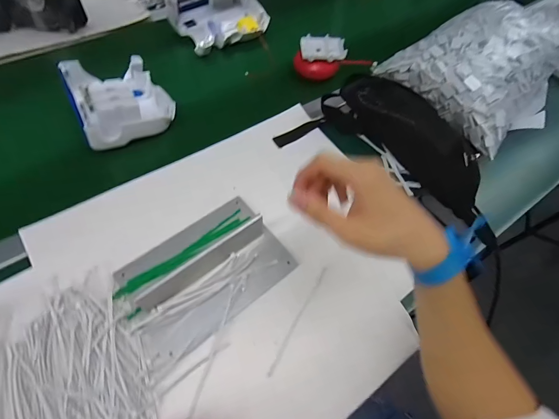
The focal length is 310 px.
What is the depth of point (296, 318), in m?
0.42
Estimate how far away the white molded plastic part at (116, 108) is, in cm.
55.0
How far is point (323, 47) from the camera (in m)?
0.62
